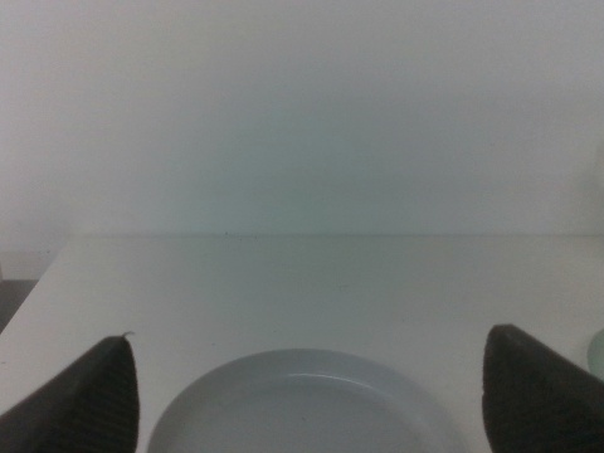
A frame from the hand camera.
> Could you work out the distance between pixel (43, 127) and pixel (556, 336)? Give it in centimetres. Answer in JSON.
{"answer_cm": 53.4}
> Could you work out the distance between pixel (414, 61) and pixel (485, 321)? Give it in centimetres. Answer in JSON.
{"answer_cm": 27.3}
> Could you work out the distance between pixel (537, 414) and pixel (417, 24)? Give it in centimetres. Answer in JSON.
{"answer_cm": 53.7}
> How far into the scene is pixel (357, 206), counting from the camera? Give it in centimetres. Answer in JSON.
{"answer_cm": 65.3}
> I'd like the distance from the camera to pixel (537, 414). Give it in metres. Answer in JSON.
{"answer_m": 0.096}
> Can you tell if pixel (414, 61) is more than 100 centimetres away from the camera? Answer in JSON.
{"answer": false}
